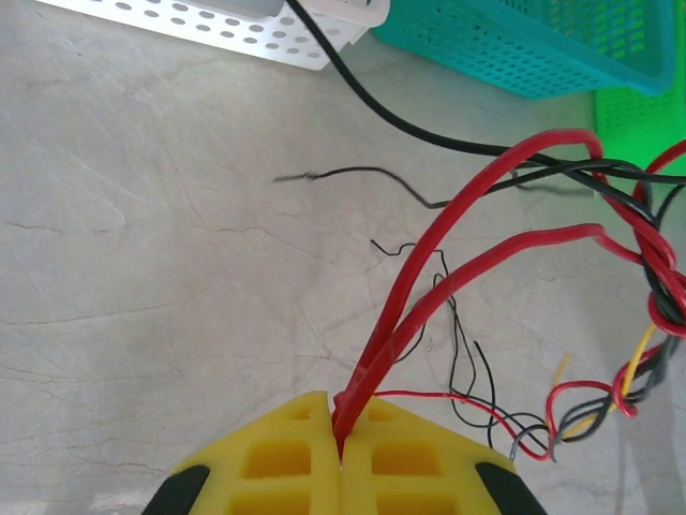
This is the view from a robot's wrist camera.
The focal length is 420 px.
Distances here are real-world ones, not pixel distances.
what is distance between the spot at (x=239, y=310) and the spot at (x=239, y=341)
Straight line: 2.0 cm.
In this picture, how far from the camera is the spot at (x=239, y=310)?
27.4 cm or so.
In this image, is the spot at (x=130, y=354) over 10 cm away from the camera? Return a boolean.
True
the depth at the spot at (x=239, y=341)?
The spot at (x=239, y=341) sits about 27.2 cm away.
